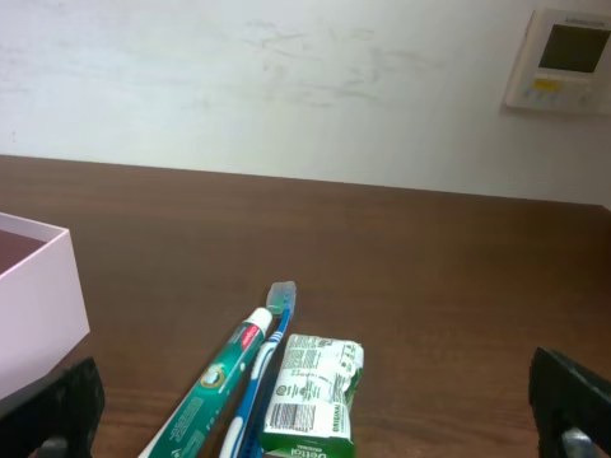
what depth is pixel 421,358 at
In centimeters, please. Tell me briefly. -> Roughly 33.9 centimetres from the viewpoint.
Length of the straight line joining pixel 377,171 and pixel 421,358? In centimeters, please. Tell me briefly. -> 35.1 centimetres or so.
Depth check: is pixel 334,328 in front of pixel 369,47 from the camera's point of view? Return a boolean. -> True
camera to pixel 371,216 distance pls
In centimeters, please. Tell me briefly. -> Roughly 55.2 centimetres.
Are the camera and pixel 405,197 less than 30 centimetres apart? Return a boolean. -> False
